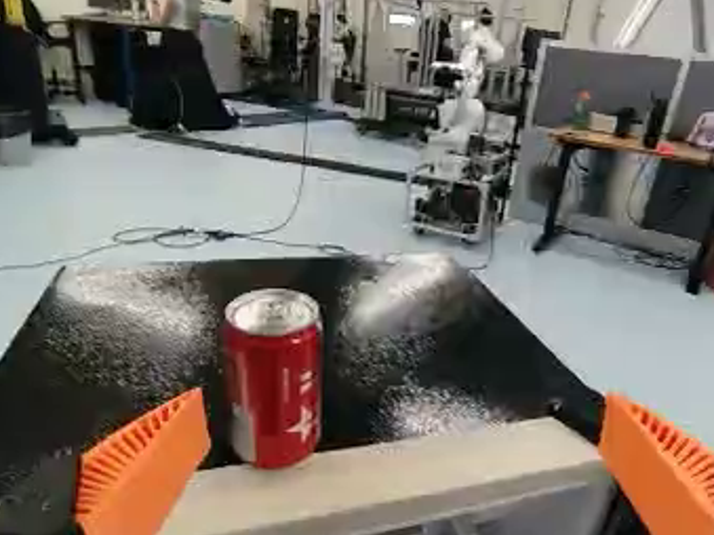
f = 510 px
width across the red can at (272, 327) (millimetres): 52
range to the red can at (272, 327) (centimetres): 29
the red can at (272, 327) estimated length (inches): 4
